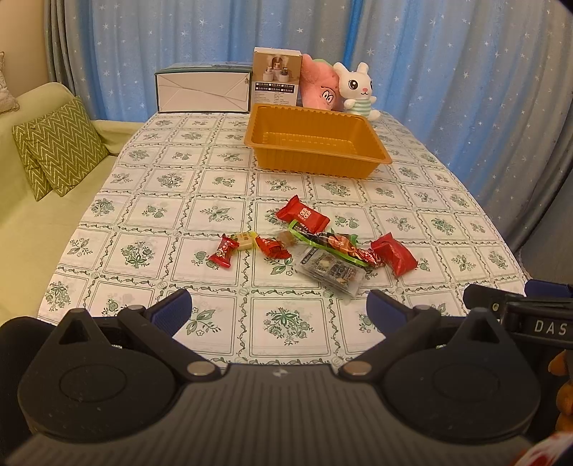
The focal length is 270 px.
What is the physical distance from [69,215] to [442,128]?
1558 millimetres

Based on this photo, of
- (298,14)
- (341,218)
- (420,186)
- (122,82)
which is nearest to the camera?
(341,218)

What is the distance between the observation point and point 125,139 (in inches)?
42.50

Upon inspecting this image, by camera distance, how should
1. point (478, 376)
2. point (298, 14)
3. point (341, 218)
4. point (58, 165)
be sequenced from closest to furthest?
point (478, 376) < point (341, 218) < point (298, 14) < point (58, 165)

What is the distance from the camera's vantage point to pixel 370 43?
736mm

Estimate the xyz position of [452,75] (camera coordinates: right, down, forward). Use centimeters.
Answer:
(68.1, -59.4, 76.6)

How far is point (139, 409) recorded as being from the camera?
4.1 centimetres

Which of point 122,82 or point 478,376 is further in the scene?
point 122,82

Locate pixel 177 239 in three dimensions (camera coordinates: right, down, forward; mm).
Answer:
(-144, 18, 359)

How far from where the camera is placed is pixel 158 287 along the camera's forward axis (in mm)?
299

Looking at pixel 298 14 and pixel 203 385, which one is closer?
pixel 203 385

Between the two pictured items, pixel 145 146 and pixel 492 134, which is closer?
pixel 145 146

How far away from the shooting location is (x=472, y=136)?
2.938 ft

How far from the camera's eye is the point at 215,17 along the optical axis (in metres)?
0.78

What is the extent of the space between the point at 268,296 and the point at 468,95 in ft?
3.52

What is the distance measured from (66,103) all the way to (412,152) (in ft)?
4.86

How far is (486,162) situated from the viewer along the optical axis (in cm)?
97.2

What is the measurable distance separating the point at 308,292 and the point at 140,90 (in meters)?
1.28

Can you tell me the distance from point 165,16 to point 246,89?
0.65 meters

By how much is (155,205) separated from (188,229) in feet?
0.28

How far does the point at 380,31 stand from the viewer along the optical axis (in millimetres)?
697

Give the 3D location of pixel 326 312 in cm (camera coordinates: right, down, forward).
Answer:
(5.5, 10.1, 30.0)

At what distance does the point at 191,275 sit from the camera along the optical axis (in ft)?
1.05
